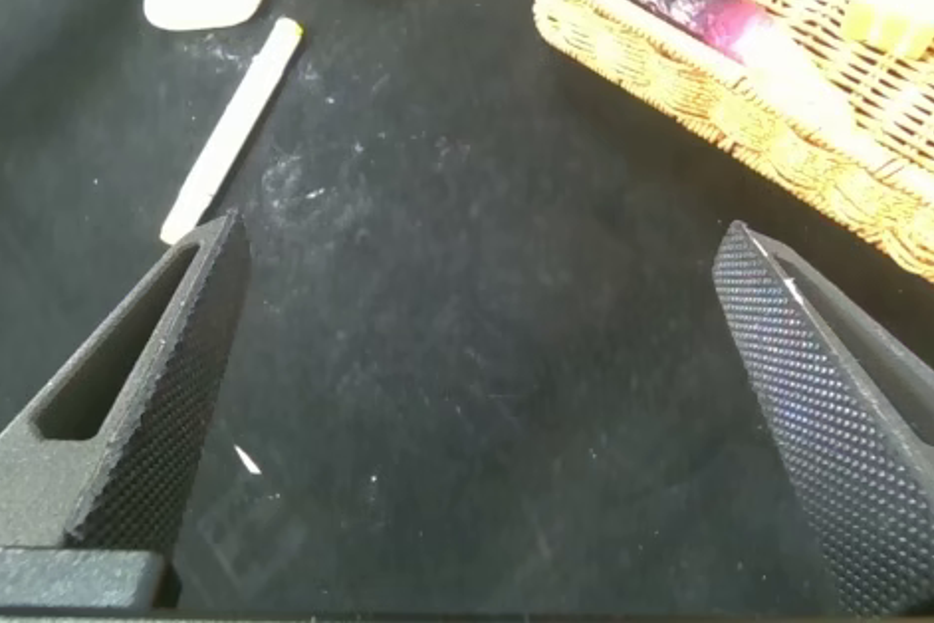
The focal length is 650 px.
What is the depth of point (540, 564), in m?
0.279
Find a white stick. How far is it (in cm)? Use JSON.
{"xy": [260, 84], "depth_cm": 39.5}
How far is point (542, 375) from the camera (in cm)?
29.8
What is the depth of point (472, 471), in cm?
29.9
